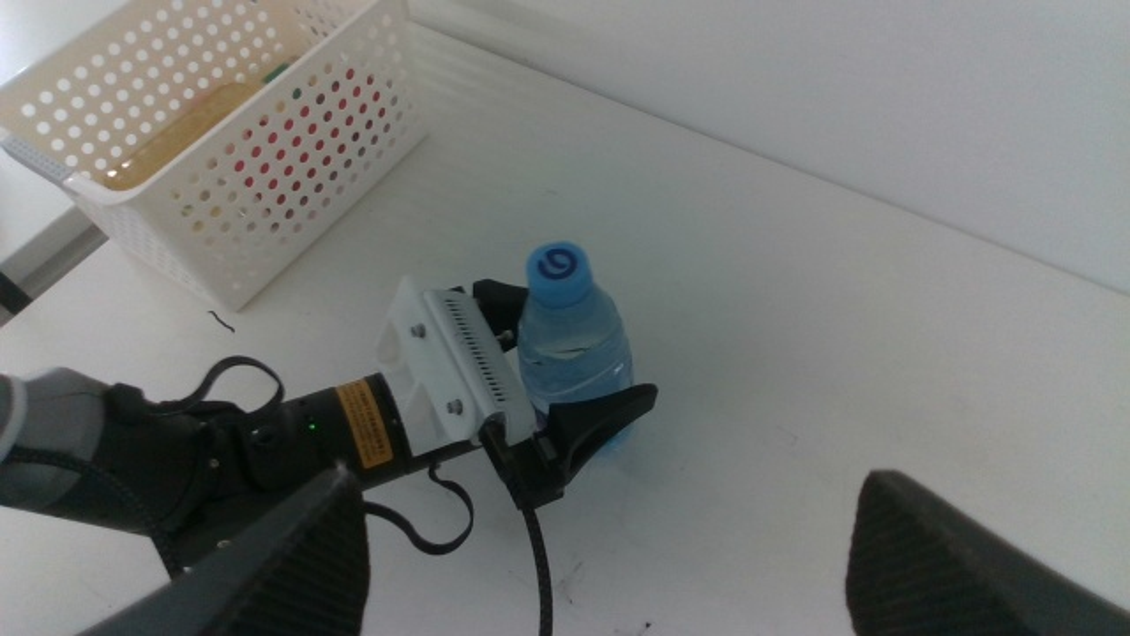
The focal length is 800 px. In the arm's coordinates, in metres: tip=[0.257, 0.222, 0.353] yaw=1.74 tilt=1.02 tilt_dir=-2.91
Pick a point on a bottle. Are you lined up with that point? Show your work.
Bottle: pixel (569, 336)
Where the gripper would land if lowered straight down: below the image
Offset right in the image ≈ -0.025 m
Offset up in the image ≈ 0.190 m
Image right, in the arm's axes = (cos(yaw), sin(yaw)) = (cos(1.74), sin(1.74)) = (-0.168, 0.986)
Image up, in the arm's axes = (-sin(yaw), cos(yaw)) = (-0.986, -0.168)
Move = offset right * image right + offset up * image up = -0.025 * (-0.168, 0.986) + 0.190 * (-0.986, -0.168) = (-0.183, -0.057) m
Goal = tip + move = (0.257, 0.222) + (-0.183, -0.057) = (0.074, 0.165) m
Distance to move = sqrt((-0.183)^2 + (-0.057)^2) = 0.192 m
Lined up (within 0.02 m)? 0.192 >= 0.02, so no
